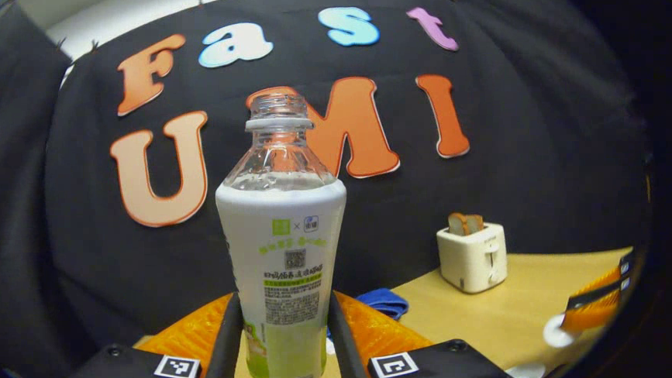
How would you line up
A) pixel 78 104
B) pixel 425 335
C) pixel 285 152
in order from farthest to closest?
1. pixel 78 104
2. pixel 425 335
3. pixel 285 152

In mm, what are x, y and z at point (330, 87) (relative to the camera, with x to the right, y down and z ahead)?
(-3, -296, 596)

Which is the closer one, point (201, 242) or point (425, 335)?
point (425, 335)

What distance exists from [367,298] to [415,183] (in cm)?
35.6

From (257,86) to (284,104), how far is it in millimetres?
564

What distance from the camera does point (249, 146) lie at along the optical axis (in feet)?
1.78

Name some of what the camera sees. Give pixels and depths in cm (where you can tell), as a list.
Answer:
- upright clear plastic water bottle (281, 246)
- cream toaster (472, 257): 48.1 cm

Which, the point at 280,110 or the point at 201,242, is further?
the point at 201,242

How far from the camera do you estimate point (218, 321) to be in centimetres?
9.2

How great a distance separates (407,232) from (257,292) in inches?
23.49

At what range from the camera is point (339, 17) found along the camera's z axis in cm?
65.3

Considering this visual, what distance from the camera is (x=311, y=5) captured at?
0.65 meters

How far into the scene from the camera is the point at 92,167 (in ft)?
1.47

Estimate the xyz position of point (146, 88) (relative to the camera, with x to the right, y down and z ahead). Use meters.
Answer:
(-0.550, -0.357, 0.528)

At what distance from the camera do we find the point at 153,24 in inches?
22.06

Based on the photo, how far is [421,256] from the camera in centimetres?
65.4

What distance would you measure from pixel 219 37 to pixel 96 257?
851 millimetres

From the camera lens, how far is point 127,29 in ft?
1.74
